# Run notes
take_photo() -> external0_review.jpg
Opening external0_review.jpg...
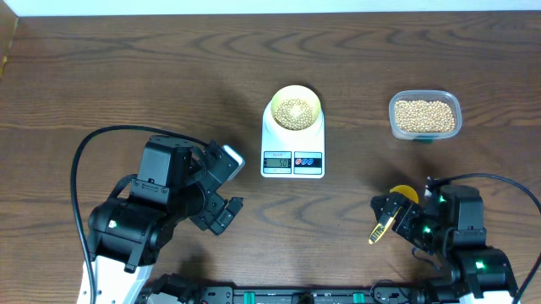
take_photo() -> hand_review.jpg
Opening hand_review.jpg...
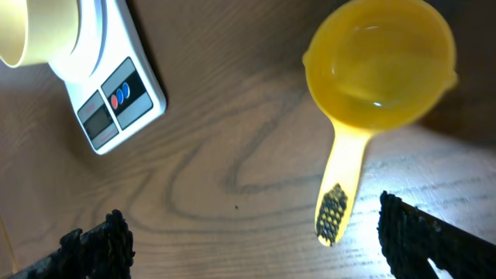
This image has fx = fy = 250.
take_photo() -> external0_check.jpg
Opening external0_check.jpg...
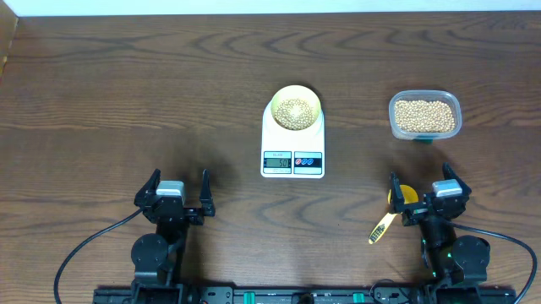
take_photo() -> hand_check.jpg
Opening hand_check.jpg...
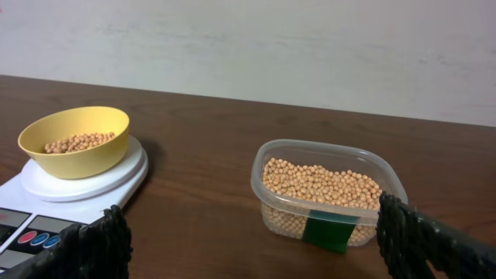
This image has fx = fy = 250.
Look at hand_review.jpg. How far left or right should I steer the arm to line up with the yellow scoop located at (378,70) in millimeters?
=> The off-center distance of the yellow scoop located at (378,70) from the gripper centerline is 75 millimetres to the right.
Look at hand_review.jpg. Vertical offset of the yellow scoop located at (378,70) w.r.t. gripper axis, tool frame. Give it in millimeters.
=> The gripper's vertical error to the yellow scoop located at (378,70), expressed in its own frame, is 47 millimetres up.
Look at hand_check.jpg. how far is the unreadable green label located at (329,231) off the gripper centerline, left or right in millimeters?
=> The left-right offset of the unreadable green label located at (329,231) with respect to the end effector is 84 millimetres to the right.
